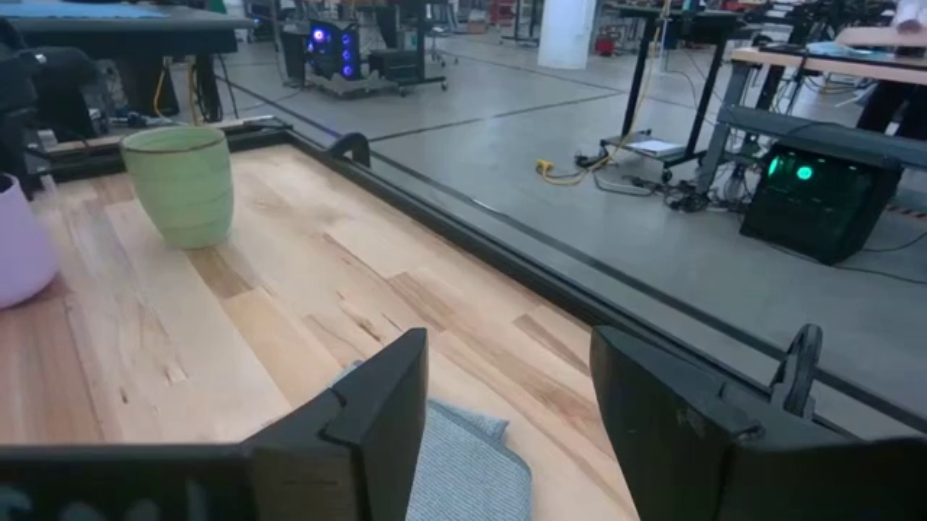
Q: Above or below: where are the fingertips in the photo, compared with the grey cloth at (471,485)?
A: Above.
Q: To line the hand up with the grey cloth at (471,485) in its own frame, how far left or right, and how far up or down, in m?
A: 0.008 metres to the left, 0.143 metres down.
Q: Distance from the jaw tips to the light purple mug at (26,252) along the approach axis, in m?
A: 0.255 metres.
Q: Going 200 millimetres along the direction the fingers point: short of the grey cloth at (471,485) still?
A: Nope.
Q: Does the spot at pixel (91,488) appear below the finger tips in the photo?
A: Yep.
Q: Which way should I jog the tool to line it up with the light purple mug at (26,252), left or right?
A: Left.
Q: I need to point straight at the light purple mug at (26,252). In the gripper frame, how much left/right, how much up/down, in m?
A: 0.363 metres to the left, 0.068 metres down.
